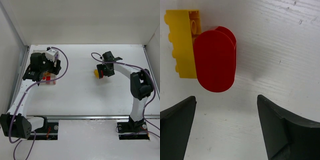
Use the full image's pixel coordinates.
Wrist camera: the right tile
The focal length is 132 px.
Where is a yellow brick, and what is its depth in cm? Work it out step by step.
Pixel: (183, 46)
Endpoints: (181, 9), (188, 78)
Size in the image = √((188 - 181)² + (78 - 9)²) = 69 px
True size ≈ 6.1 cm
Depth = focal length × true size / size in the image = 132 × 6.1 / 69 = 11.7 cm
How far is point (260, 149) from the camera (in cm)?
23.6
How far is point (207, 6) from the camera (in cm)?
13.1
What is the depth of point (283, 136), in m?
0.076
